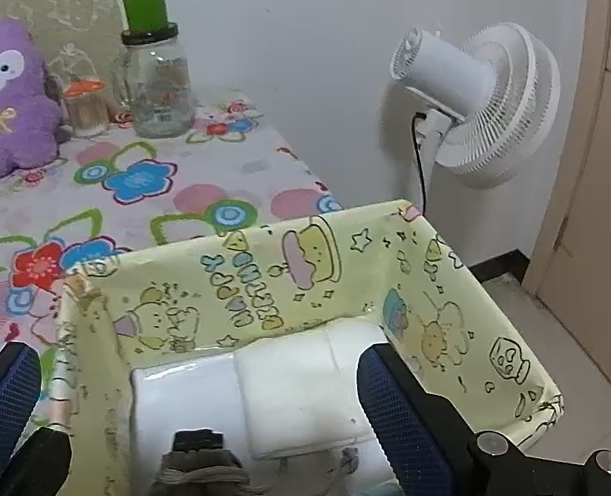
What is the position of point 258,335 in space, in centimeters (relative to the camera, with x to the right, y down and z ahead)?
(-2.7, 5.3, 27.5)

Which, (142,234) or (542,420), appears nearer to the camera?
(542,420)

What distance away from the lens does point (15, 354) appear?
91 mm

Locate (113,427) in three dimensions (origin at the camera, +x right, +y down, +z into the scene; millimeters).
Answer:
(-90, 91, 199)

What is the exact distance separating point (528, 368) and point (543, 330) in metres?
1.257

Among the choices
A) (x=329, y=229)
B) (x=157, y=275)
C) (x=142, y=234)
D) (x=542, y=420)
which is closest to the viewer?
(x=542, y=420)

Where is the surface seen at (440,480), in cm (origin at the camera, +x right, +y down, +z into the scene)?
(2.8, 4.3, 7.6)

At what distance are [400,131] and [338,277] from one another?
69.4 centimetres

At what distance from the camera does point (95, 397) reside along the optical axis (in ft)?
0.605

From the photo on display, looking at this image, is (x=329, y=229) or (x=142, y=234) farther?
(x=142, y=234)

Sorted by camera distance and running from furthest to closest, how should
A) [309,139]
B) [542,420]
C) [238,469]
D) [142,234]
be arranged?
[309,139], [142,234], [238,469], [542,420]

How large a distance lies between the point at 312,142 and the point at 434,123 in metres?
0.233

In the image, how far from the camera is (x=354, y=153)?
88.0cm

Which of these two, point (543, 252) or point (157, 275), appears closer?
point (157, 275)

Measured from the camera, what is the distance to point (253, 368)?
251 mm

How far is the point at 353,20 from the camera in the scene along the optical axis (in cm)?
71.6

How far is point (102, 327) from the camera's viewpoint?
0.733 ft

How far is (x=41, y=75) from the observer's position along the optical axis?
1.640ft

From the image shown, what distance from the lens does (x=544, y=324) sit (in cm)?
125.7

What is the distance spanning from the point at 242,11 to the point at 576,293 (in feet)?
3.796

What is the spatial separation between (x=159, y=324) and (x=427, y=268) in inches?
5.97

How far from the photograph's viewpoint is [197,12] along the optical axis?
24.01 inches

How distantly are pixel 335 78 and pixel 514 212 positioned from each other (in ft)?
2.430
